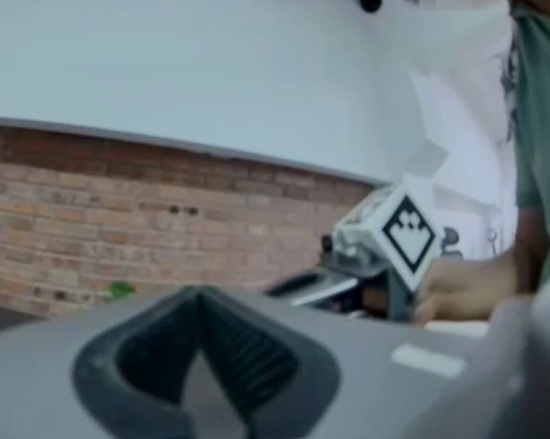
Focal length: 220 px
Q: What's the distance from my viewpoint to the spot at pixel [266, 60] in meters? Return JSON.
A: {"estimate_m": 0.773}
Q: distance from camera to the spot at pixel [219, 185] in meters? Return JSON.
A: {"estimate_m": 0.808}
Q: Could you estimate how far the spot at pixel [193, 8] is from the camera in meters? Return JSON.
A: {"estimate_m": 0.591}
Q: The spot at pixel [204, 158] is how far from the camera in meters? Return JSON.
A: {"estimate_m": 0.769}
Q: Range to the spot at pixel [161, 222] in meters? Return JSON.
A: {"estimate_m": 0.689}
